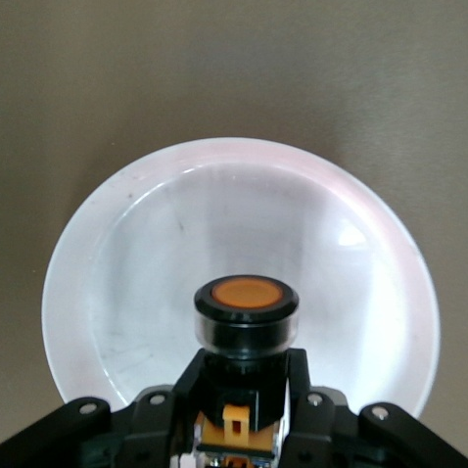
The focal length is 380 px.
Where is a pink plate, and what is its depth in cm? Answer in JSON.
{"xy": [158, 252], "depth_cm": 18.5}
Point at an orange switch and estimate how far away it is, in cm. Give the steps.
Pixel: (247, 303)
Edge pixels: (211, 292), (283, 292)
Span in pixels = 283 - 211 = 72 px
Real span ~ 2.6 cm
Depth = focal length * real span / span in pixels = 380 * 2.6 / 72 = 13.7 cm
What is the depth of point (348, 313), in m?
0.184
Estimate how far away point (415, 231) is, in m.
0.180
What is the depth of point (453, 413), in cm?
19.8
